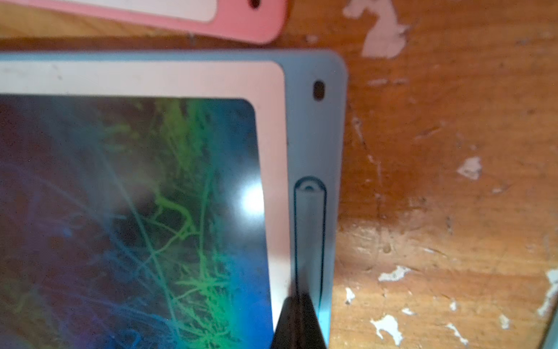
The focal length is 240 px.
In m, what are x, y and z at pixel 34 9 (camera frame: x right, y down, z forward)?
(-0.068, -0.043, 0.074)

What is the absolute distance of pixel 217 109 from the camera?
70 mm

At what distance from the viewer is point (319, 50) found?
0.062 metres

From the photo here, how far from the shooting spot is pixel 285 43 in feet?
0.211

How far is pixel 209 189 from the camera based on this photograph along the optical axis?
0.271 feet

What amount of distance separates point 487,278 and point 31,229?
6.92 inches

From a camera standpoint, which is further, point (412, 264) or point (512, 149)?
point (412, 264)

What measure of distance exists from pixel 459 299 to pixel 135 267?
0.129 m

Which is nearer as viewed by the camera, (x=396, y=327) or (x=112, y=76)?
(x=112, y=76)

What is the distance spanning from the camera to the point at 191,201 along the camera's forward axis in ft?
0.282

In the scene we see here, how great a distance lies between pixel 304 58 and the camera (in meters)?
0.061

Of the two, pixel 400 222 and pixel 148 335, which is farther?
pixel 148 335

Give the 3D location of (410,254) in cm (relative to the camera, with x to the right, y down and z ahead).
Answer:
(4.7, 2.7, 8.4)

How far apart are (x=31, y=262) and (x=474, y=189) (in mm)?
178

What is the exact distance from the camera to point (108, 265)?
109 millimetres

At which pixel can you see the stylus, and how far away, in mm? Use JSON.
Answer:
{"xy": [309, 237], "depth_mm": 82}

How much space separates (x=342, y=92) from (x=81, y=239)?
0.112 m

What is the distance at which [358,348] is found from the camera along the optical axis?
0.110 m
